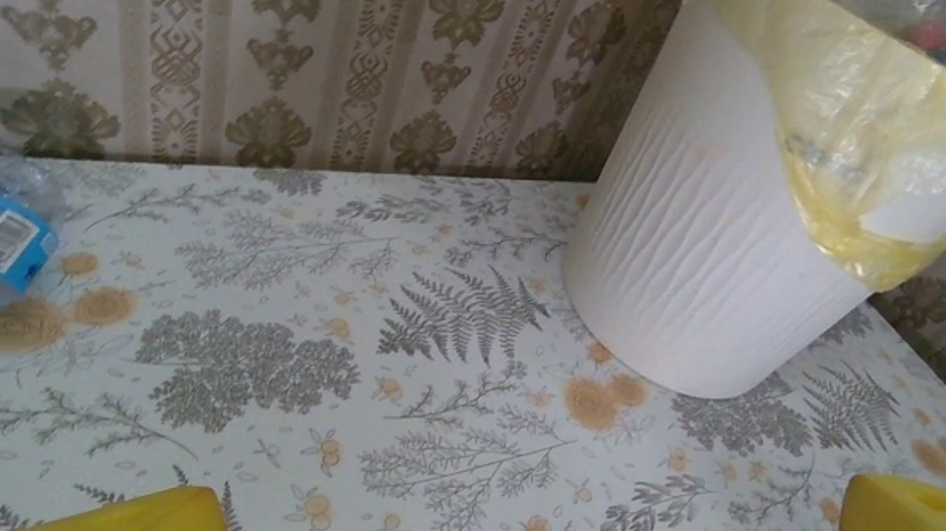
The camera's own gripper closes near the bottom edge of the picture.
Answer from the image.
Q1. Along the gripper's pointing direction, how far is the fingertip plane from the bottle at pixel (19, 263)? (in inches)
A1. 9.5

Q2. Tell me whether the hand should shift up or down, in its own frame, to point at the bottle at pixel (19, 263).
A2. down

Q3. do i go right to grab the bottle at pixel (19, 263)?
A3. no

